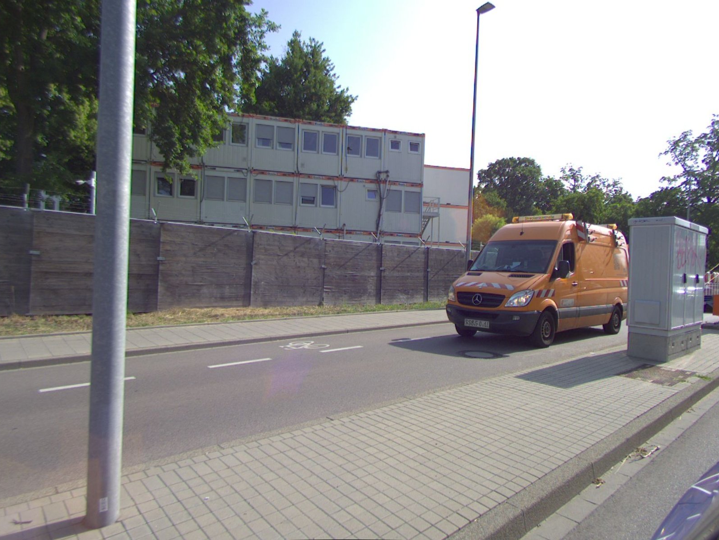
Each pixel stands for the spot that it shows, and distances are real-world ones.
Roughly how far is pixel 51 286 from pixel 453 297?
8.33 metres

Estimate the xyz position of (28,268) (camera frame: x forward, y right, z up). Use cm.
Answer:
(871, -660, 2)

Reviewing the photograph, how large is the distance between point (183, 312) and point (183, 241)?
1.67 m

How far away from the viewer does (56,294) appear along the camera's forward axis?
29.6 feet

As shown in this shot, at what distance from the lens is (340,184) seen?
24411mm

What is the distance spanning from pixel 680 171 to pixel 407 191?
57.0 metres

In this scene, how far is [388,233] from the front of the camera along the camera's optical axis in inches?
993

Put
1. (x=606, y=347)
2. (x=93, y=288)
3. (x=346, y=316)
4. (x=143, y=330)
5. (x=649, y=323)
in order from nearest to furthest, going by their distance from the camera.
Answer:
(x=649, y=323) → (x=606, y=347) → (x=143, y=330) → (x=93, y=288) → (x=346, y=316)

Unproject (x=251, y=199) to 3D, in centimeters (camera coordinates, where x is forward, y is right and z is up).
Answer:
(2317, -568, 355)

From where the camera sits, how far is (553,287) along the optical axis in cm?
876

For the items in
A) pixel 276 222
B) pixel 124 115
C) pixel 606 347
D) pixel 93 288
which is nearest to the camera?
pixel 124 115

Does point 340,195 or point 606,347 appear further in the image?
point 340,195

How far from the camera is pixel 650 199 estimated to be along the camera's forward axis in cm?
5526

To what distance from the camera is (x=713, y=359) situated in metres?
7.06

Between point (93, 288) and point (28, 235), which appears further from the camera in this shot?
point (93, 288)

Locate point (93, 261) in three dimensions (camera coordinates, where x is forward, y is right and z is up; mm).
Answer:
(9455, -5740, 186)

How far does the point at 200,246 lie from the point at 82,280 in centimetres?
268

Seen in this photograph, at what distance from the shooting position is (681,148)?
211 feet

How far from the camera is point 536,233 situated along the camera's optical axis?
963 cm

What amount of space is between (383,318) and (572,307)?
4.58m

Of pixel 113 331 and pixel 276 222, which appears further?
pixel 276 222

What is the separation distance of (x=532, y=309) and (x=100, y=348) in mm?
7368

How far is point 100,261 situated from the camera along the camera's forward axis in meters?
9.55
